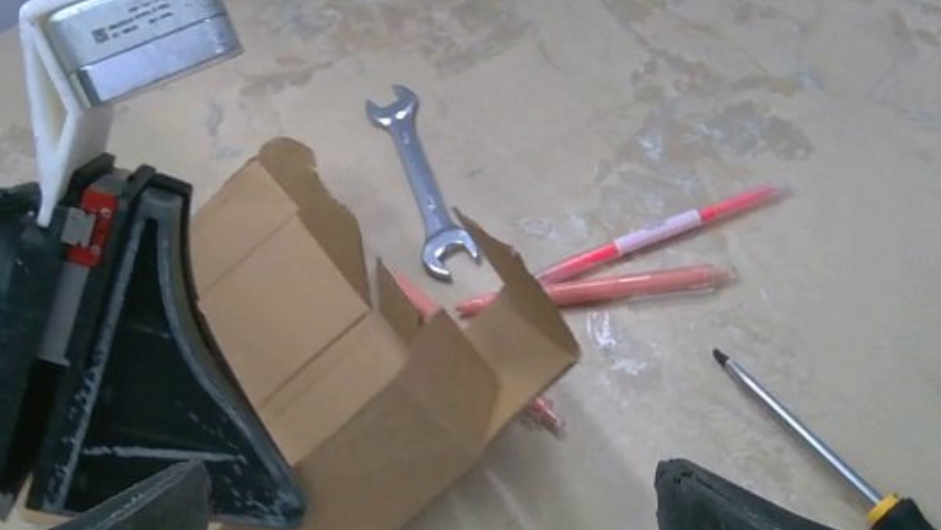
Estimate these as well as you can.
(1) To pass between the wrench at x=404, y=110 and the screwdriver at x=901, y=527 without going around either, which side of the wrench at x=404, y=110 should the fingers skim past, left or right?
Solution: Right.
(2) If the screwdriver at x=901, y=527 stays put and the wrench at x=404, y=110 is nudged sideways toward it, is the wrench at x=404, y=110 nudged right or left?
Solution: Right.
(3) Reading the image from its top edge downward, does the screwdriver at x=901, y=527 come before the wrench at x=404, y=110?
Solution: No.
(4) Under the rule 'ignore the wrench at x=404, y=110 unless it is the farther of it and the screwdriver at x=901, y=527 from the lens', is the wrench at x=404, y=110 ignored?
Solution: No.
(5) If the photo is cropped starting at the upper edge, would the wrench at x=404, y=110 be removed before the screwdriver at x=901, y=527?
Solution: Yes.
